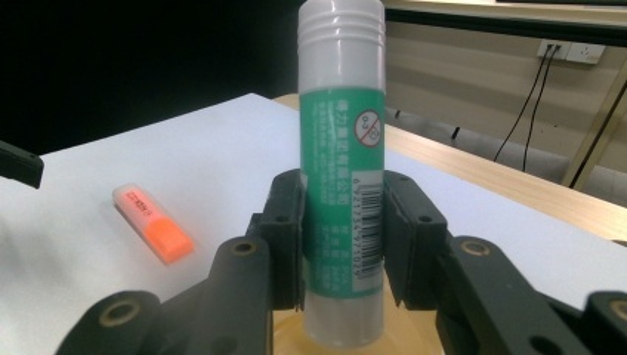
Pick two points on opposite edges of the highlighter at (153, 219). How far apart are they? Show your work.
Physical size: about 2.6 cm
Opposite edges: (139, 232), (163, 211)
Size in pixels = sqrt((163 - 139)^2 + (232 - 211)^2) = 32 px
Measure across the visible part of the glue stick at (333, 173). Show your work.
Physical size: about 2.3 cm
Opposite edges: (302, 173), (382, 173)
Size in pixels = 382 - 302 = 80 px
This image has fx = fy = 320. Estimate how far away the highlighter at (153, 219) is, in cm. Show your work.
Distance from the camera = focal length * physical size / size in pixels = 320 * 2.6 / 32 = 26.0 cm
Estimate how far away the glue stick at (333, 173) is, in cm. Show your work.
Distance from the camera = focal length * physical size / size in pixels = 320 * 2.3 / 80 = 9.2 cm
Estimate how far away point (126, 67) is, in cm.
63.8
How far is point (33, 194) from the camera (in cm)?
33.7
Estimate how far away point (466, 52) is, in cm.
120.8
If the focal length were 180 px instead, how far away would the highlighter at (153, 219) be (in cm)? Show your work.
Distance from the camera = focal length * physical size / size in pixels = 180 * 2.6 / 32 = 14.6 cm
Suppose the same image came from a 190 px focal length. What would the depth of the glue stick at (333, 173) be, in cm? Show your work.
Distance from the camera = focal length * physical size / size in pixels = 190 * 2.3 / 80 = 5.5 cm
